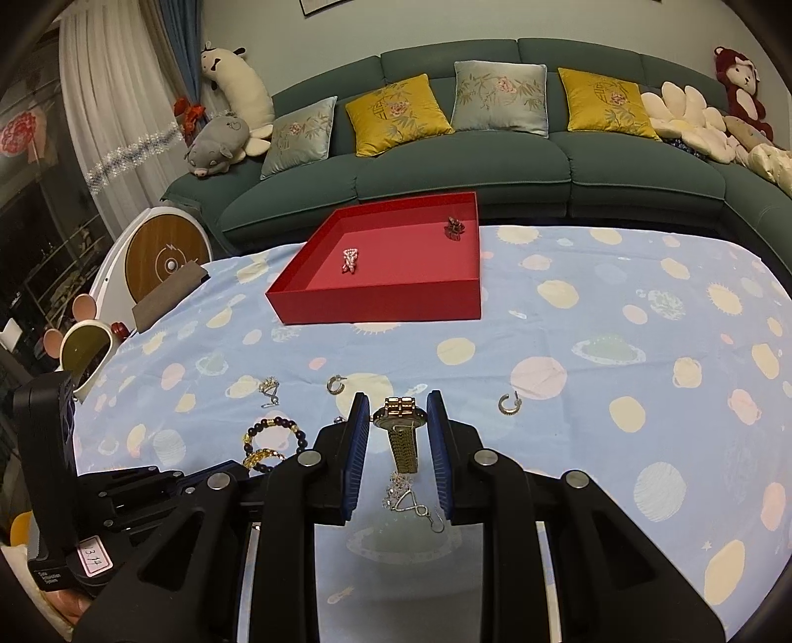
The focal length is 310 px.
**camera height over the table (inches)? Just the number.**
8.1

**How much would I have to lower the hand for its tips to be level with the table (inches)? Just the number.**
3.8

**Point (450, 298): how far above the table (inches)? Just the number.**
1.1

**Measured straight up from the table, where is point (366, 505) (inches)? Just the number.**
0.0

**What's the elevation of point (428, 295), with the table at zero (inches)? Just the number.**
1.3

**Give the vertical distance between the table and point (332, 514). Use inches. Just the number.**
5.3

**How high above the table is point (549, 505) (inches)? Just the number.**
5.0

